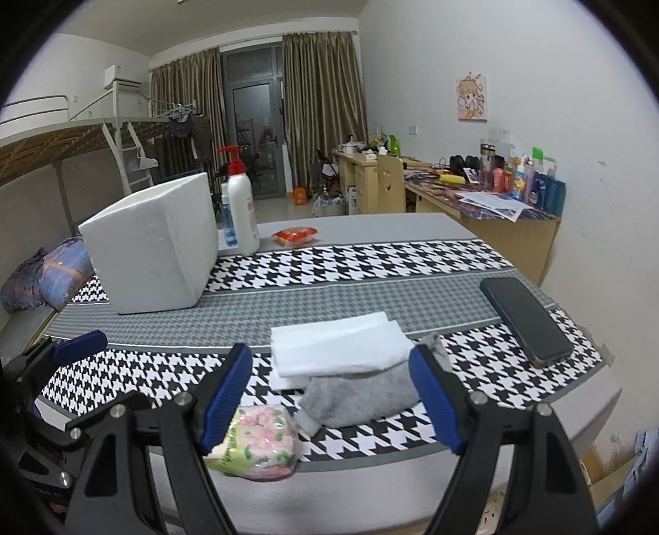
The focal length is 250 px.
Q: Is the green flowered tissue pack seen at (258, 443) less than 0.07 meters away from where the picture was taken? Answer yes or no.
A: No
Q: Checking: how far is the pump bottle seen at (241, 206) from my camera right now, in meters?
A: 0.392 meters
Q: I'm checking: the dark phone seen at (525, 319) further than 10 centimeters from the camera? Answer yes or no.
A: Yes
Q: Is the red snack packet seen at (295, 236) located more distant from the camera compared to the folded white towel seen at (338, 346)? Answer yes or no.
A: Yes
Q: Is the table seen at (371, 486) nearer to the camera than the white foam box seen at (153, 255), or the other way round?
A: The table
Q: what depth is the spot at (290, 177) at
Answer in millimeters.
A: 3655 millimeters
